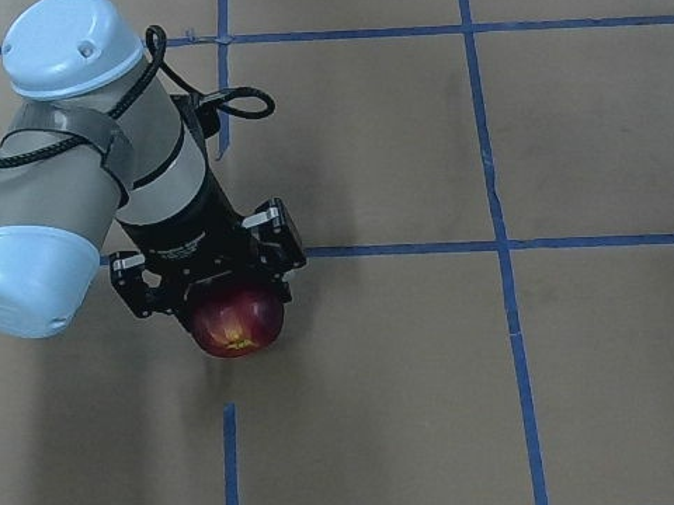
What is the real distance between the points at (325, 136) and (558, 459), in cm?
35.7
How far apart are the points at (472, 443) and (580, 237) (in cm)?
21.9
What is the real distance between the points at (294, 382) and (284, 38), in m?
0.36
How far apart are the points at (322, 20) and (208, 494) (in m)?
0.49
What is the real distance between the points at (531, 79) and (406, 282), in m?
0.25
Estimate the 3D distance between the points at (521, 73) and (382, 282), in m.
0.26
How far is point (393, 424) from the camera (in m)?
0.81
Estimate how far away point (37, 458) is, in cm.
81.8
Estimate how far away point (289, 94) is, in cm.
95.1
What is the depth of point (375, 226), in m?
0.89
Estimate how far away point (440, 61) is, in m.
0.95
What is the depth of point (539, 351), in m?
0.83
